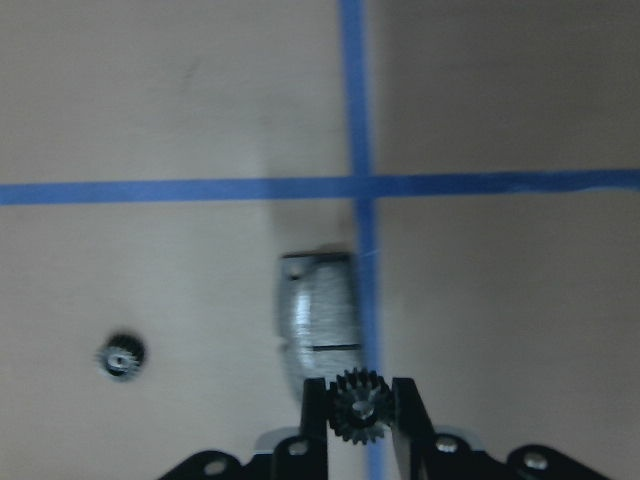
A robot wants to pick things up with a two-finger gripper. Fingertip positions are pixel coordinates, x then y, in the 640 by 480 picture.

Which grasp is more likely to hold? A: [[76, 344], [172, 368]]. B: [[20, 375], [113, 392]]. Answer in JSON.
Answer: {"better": "A", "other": "misses"}

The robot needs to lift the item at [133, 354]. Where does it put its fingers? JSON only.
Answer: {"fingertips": [[87, 366], [162, 352]]}

